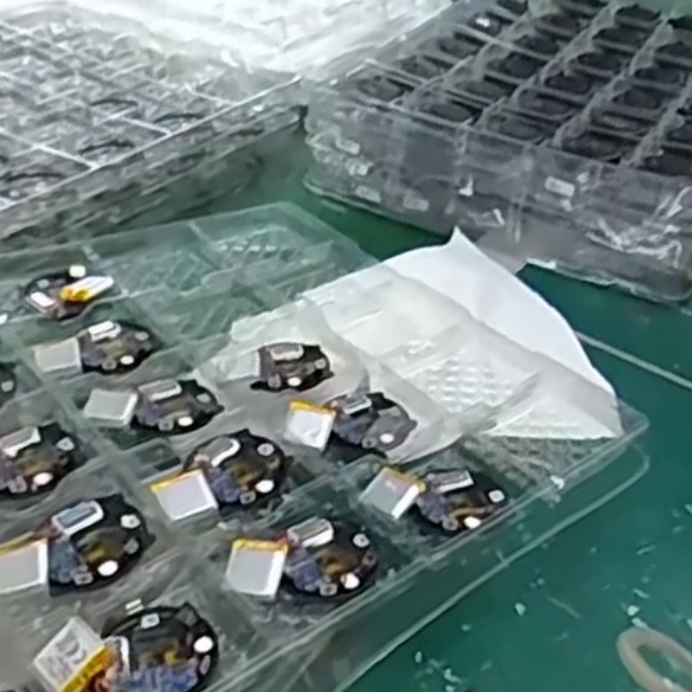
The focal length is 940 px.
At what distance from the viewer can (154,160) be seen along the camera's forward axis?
2.231 ft

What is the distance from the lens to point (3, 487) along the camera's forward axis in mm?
392

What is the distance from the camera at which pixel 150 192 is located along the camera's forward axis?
2.247 feet

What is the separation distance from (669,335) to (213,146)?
0.366 meters

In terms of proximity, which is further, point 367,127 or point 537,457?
point 367,127

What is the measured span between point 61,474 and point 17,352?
91 mm

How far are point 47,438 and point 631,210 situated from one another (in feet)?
1.304

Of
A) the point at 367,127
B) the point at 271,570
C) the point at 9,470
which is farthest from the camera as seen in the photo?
the point at 367,127

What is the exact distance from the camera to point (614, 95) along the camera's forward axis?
764 mm

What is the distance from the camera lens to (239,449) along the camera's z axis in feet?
1.366

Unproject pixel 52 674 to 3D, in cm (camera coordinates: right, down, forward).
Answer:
(-9.7, 10.8, 32.0)

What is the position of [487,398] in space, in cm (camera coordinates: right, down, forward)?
(7.3, 2.7, 48.3)

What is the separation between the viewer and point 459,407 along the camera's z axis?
0.470 metres

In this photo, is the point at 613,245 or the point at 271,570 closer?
the point at 271,570

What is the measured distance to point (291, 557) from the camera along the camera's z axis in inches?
14.37

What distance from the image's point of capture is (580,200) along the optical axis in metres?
0.628

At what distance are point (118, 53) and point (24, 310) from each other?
0.402 metres

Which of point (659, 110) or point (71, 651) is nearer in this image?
point (71, 651)

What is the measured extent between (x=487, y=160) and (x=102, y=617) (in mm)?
424

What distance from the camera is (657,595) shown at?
1.415 feet

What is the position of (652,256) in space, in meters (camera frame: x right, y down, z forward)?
(0.206, -0.060, 0.620)

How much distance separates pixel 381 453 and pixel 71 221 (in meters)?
0.319

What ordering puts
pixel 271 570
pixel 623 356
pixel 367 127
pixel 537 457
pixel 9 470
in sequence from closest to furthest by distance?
1. pixel 271 570
2. pixel 9 470
3. pixel 537 457
4. pixel 623 356
5. pixel 367 127
